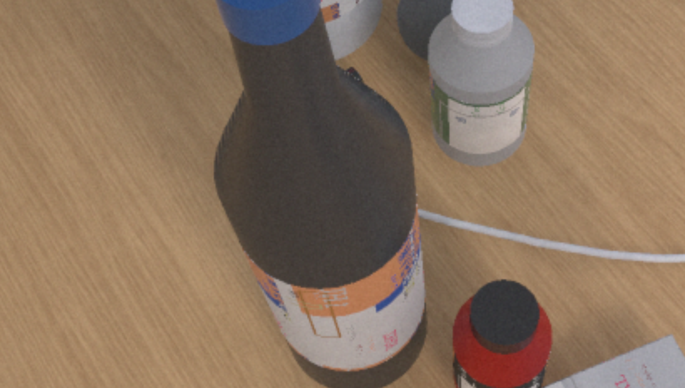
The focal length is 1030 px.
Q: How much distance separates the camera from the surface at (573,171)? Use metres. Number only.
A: 0.580
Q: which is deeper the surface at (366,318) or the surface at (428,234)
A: surface at (428,234)
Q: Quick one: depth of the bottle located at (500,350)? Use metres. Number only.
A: 0.448
